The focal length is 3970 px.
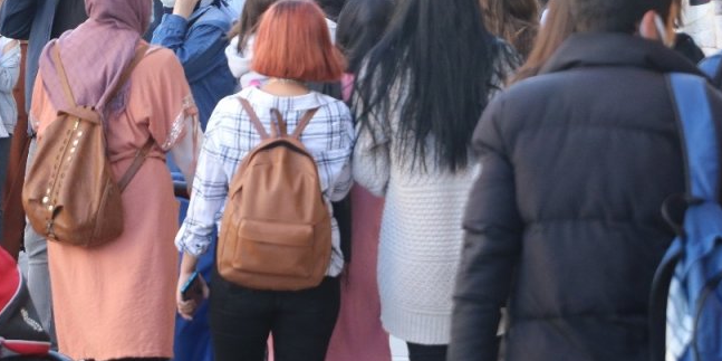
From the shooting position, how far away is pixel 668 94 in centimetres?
792

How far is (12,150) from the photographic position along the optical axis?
52.7 ft

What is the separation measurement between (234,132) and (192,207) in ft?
1.15

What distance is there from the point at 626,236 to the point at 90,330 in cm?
488

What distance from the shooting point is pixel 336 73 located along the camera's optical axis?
11592 millimetres

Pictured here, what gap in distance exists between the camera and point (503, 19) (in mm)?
13153

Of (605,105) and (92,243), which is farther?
(92,243)

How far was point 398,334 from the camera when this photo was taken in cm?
1122

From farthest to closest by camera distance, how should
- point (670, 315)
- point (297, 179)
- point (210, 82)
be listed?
point (210, 82) → point (297, 179) → point (670, 315)

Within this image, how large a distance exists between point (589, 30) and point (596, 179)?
49 cm

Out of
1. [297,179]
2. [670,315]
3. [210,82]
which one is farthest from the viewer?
[210,82]

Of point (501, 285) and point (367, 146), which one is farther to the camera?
point (367, 146)

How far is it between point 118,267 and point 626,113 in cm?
479

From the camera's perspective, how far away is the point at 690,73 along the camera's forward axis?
27.0 feet

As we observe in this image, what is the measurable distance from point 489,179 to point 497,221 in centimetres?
11

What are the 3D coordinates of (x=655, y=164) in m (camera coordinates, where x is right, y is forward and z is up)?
(0.58, 7.85, 0.03)

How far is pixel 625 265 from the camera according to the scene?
7.86 metres

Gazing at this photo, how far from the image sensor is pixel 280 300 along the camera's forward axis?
37.3 feet

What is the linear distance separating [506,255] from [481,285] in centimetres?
9

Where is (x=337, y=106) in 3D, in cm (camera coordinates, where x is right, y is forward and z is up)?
(-7, 1149, 21)

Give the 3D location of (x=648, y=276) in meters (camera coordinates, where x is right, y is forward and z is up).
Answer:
(0.57, 7.90, -0.19)

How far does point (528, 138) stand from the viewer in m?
7.95

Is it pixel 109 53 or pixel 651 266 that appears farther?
pixel 109 53
